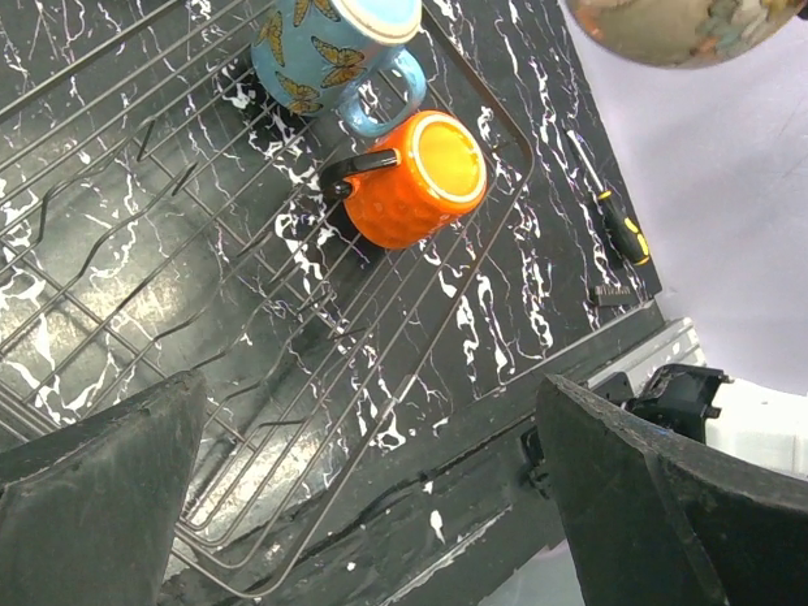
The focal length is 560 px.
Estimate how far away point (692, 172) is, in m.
0.72
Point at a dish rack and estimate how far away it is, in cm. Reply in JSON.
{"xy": [133, 252], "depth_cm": 38.7}
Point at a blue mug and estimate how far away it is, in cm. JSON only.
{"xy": [328, 42], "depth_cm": 37.6}
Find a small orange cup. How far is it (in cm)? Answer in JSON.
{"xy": [409, 187], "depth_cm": 40.7}
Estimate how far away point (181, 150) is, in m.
0.42
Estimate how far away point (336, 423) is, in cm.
45.1
